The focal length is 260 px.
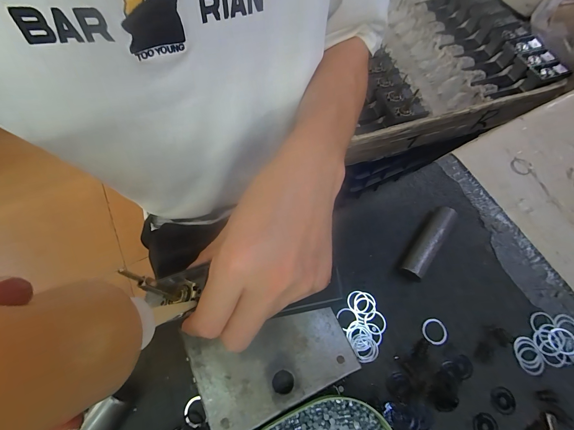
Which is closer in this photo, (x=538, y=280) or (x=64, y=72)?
(x=64, y=72)

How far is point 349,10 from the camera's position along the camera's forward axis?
265mm

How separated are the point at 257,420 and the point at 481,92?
2.439 feet

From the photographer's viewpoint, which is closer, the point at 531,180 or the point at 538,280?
the point at 538,280

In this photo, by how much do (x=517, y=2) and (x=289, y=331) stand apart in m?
1.180

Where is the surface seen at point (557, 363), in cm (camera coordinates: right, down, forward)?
(28.0, 15.4, 27.4)

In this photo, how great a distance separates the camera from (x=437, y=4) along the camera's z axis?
76.0 centimetres

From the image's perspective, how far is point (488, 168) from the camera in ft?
1.145

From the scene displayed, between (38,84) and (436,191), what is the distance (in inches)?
15.91

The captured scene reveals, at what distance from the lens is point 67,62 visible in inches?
7.01

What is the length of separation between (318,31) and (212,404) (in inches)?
14.31

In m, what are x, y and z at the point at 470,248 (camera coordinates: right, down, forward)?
(0.219, 0.040, 0.316)

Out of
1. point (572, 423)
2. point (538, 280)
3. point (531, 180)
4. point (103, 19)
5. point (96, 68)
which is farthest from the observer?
point (531, 180)

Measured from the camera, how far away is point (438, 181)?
348mm

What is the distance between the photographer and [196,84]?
0.225 m

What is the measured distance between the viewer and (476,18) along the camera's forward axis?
2.255ft

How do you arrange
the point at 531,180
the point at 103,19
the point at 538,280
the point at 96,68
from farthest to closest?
the point at 531,180, the point at 538,280, the point at 96,68, the point at 103,19

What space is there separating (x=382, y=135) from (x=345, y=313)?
396 mm

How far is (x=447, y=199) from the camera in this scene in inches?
13.28

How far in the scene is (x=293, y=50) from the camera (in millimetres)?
252

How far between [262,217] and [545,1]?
3.709 feet

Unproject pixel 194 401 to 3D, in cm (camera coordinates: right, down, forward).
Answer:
(-9.1, 18.4, 26.0)

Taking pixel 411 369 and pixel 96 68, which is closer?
pixel 96 68
